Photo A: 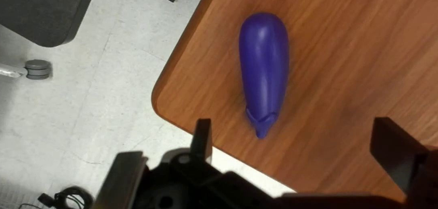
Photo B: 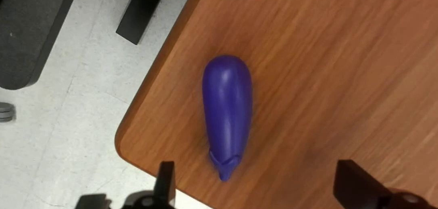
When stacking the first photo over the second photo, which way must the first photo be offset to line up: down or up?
Down.

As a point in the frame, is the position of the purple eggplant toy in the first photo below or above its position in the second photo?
Above.

